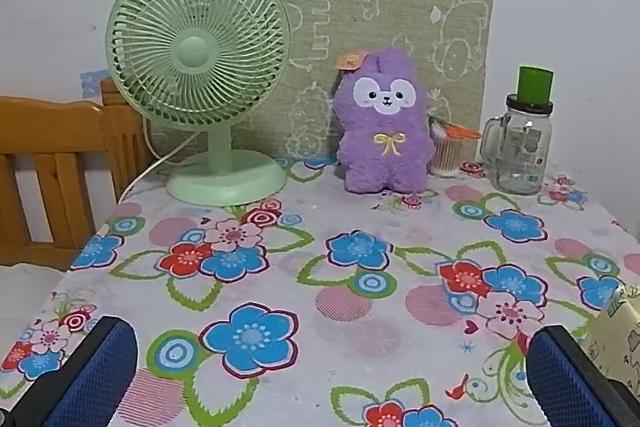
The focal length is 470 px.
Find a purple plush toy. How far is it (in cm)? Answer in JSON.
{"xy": [386, 130], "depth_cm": 64.8}
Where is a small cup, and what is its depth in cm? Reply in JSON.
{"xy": [445, 150], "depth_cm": 70.8}
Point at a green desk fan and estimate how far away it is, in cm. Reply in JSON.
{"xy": [202, 88], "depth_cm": 51.4}
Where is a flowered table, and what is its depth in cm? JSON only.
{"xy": [324, 341], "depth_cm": 38.8}
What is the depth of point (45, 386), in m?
0.077
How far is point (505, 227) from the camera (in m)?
0.577
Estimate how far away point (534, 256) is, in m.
0.512
